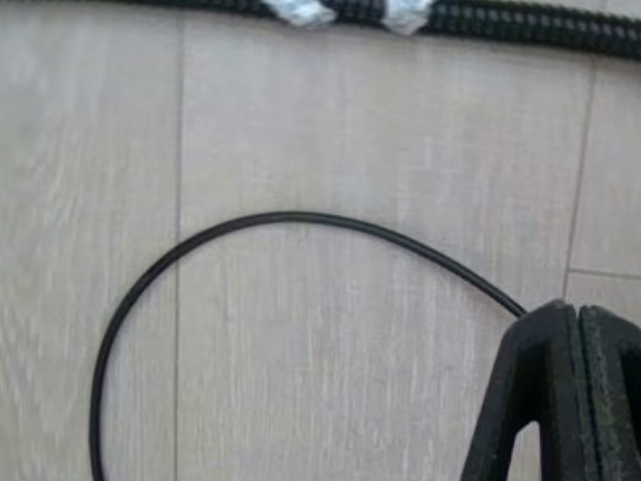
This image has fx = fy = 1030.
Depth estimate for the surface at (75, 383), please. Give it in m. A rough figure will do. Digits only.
0.62
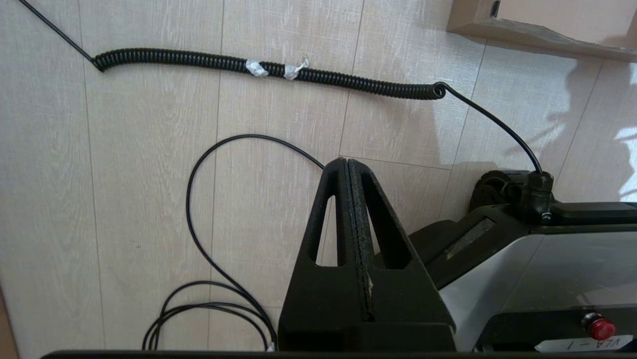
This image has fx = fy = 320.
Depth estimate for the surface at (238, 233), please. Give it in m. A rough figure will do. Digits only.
0.62
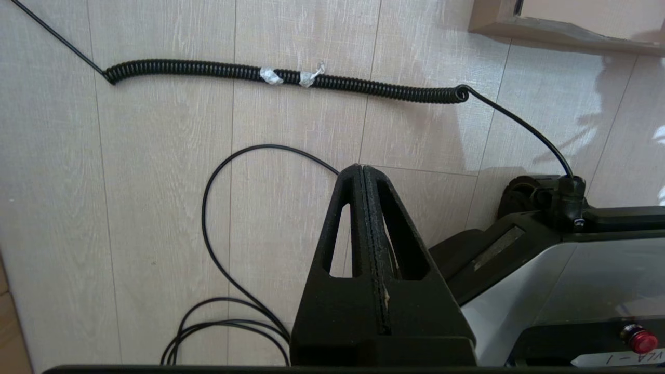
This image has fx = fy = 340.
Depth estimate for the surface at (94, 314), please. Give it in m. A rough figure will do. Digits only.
0.68
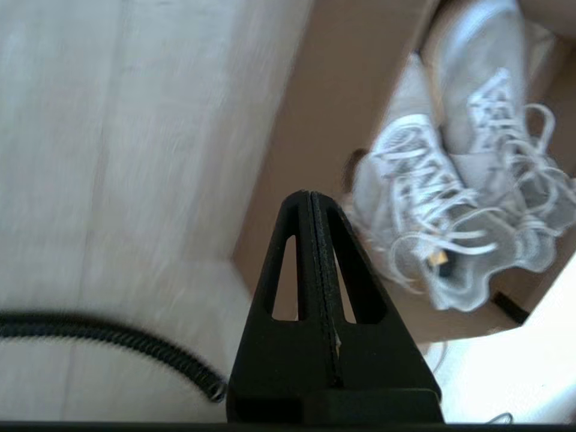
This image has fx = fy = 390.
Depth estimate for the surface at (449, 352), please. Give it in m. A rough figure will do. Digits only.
0.72
